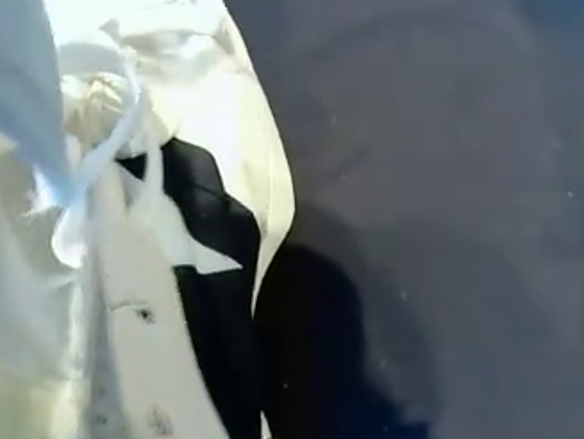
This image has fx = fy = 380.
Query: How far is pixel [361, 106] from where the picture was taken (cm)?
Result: Depth: 16.4 centimeters.
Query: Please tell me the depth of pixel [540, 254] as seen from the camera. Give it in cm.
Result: The depth is 15.5 centimeters.
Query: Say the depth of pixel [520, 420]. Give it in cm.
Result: 14.0 centimeters.
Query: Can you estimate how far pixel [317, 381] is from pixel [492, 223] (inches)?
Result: Just about 4.2 inches.
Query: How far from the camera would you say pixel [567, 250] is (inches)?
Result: It's roughly 6.2 inches from the lens.
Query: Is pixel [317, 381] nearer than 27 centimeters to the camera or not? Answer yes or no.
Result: yes
